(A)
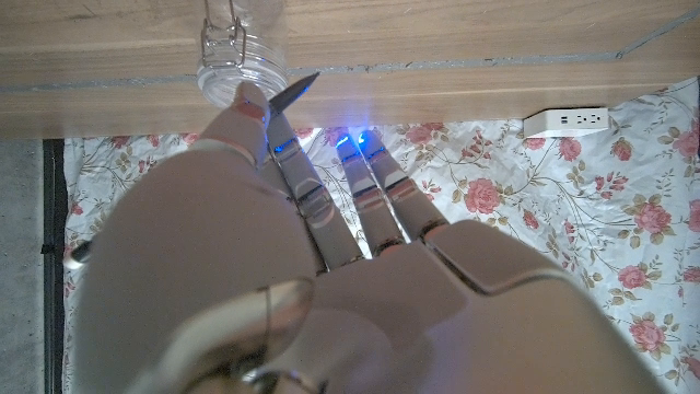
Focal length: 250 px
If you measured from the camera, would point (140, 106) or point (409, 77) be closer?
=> point (409, 77)
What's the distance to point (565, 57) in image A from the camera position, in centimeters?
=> 34.7
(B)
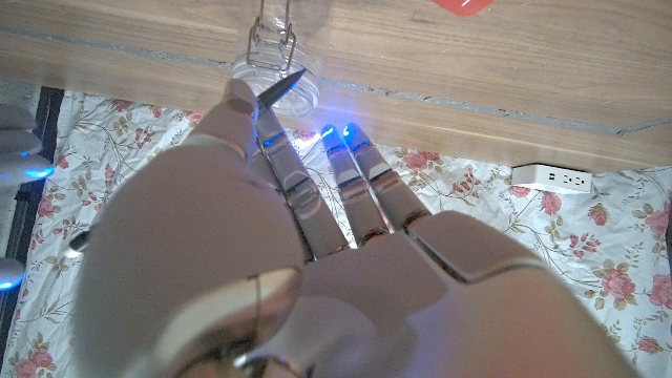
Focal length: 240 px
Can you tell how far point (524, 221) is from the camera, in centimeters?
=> 61.1
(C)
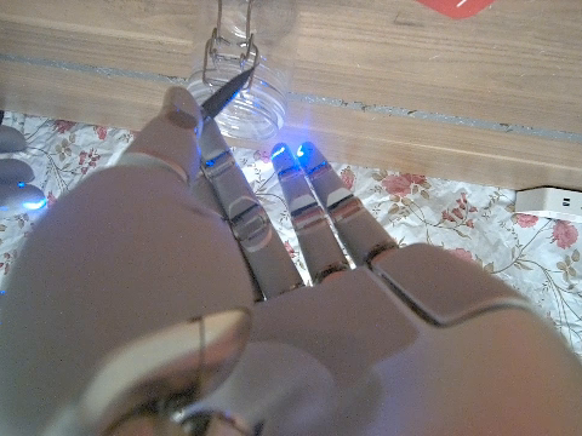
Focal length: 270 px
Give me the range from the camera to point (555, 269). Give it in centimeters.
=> 60.0
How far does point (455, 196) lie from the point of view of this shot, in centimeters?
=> 60.2
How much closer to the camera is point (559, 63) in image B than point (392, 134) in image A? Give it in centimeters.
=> 37.3
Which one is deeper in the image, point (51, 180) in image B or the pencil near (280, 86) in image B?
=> point (51, 180) in image B
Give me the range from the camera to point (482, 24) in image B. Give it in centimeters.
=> 20.8
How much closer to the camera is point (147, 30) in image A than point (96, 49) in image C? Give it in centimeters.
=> 4.4
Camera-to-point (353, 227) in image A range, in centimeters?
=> 59.8
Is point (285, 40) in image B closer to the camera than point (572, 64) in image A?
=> Yes
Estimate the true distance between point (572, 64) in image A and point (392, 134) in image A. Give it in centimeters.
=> 33.2
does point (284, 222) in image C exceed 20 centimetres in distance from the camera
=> Yes
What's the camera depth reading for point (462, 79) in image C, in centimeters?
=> 27.0
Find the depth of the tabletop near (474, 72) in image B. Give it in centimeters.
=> 27.4
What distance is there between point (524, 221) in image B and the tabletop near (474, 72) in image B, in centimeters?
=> 51.5
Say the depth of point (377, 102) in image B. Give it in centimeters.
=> 38.5
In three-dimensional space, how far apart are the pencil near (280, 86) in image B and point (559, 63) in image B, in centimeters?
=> 28.5
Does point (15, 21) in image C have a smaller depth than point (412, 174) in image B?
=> Yes
